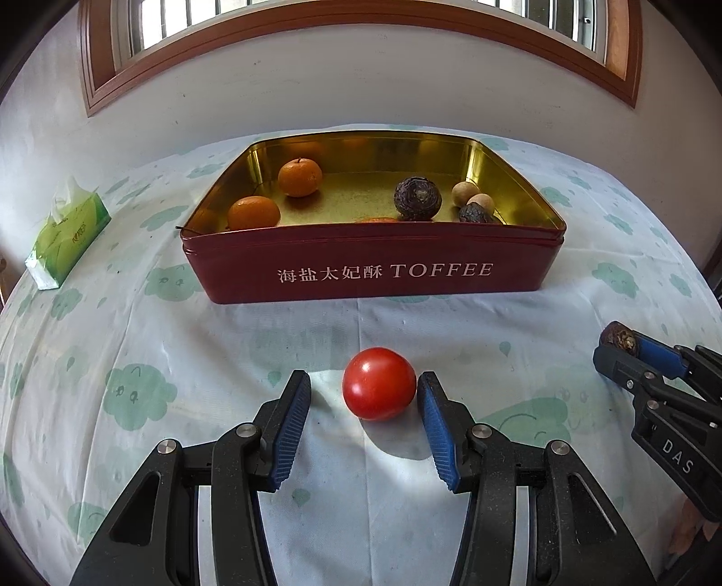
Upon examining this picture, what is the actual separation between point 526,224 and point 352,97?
486 mm

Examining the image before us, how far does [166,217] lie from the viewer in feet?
0.789

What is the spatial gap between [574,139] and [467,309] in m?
0.726

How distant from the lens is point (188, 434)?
4.21 inches

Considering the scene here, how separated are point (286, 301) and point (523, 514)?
17.1 centimetres

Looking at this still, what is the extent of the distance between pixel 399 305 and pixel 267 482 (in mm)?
118

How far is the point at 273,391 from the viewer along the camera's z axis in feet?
0.412

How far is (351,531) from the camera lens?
0.276 ft

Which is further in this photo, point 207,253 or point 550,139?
point 550,139

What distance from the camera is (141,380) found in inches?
4.85

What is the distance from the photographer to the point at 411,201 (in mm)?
199

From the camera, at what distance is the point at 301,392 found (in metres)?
0.108

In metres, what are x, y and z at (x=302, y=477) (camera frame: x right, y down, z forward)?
(-0.026, 0.073, 0.099)

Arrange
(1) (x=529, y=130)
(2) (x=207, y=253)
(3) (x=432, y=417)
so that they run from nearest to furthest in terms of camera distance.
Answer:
(3) (x=432, y=417)
(2) (x=207, y=253)
(1) (x=529, y=130)

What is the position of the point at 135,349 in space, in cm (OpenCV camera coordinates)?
(-15.0, 2.9, 13.6)

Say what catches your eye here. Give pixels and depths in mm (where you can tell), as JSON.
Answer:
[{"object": "round red tomato", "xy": [378, 383], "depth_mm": 104}, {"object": "red tin", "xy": [375, 271], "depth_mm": 147}, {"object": "tissue pack", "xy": [68, 235]}]

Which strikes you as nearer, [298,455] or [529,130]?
[298,455]

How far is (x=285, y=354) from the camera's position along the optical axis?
13.9 cm
